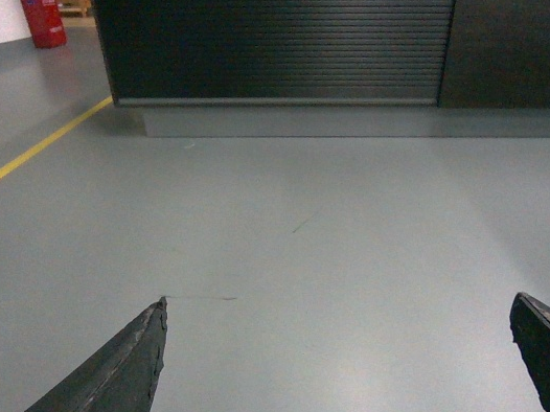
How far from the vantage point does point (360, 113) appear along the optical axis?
1.746 m

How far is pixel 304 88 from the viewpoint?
65.67 inches

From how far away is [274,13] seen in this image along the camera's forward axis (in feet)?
5.088

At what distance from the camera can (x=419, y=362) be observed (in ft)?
2.591

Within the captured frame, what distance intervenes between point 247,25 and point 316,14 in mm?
258

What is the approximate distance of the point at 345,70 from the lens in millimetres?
1622

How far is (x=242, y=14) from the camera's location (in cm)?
156.3

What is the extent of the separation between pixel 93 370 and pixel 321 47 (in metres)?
1.653

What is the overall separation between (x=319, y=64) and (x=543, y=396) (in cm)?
165.0

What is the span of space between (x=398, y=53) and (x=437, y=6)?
19.9cm

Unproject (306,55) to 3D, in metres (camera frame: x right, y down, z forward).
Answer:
(0.123, -0.572, 1.610)

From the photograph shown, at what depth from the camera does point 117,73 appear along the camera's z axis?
1713 millimetres

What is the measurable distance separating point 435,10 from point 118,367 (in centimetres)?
170.5

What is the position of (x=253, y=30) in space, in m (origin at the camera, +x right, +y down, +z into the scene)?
(-0.078, -0.654, 1.587)

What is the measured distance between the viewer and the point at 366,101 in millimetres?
1671

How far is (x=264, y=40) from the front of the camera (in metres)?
1.600

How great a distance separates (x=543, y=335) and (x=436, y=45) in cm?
168.8

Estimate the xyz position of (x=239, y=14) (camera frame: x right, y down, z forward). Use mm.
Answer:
(-127, -704, 1564)
